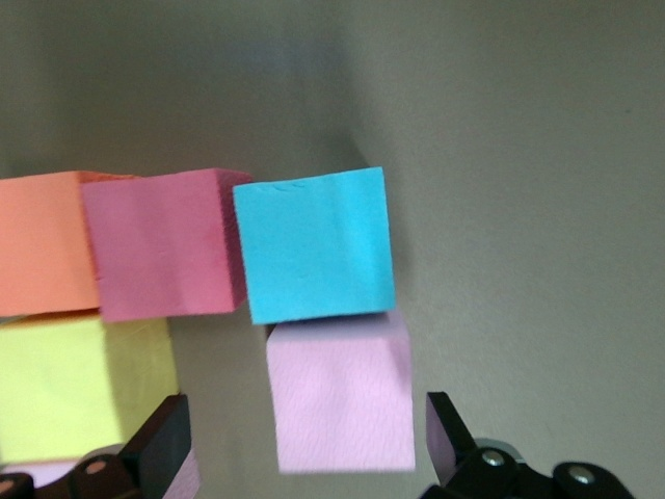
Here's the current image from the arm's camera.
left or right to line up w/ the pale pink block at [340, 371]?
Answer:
right
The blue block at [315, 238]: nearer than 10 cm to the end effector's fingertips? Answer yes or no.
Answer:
yes
